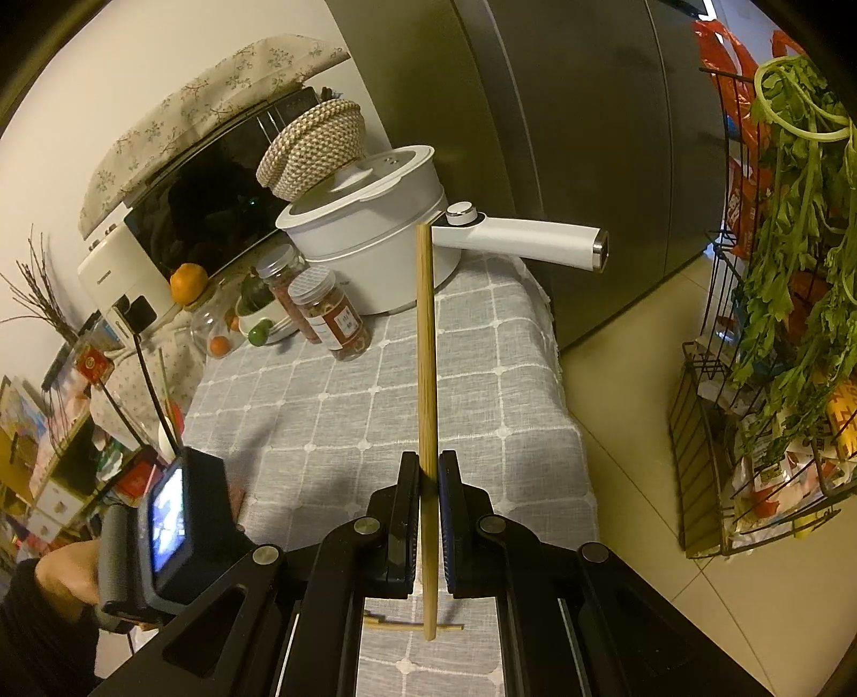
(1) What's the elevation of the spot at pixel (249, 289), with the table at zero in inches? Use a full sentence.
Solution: Relative to the table, the height of the spot at pixel (249, 289) is 3.7 inches.
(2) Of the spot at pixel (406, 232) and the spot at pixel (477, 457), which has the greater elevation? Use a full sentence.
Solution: Of the spot at pixel (406, 232) and the spot at pixel (477, 457), the spot at pixel (406, 232) is higher.
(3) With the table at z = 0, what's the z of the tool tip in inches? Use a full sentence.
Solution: The tool tip's height over the table is 5.7 inches.
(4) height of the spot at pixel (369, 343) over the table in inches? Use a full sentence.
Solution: Relative to the table, the height of the spot at pixel (369, 343) is 0.0 inches.
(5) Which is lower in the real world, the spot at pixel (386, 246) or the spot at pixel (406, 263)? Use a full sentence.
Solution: Of the spot at pixel (386, 246) and the spot at pixel (406, 263), the spot at pixel (406, 263) is lower.
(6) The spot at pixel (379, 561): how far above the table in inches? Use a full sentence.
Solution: The spot at pixel (379, 561) is 7.4 inches above the table.
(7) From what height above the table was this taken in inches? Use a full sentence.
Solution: The lens's height over the table is 10.4 inches.
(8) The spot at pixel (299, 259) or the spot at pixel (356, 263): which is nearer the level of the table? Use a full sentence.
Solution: The one that's lower is the spot at pixel (356, 263).
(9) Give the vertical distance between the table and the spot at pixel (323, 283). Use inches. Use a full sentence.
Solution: The spot at pixel (323, 283) is 4.3 inches above the table.
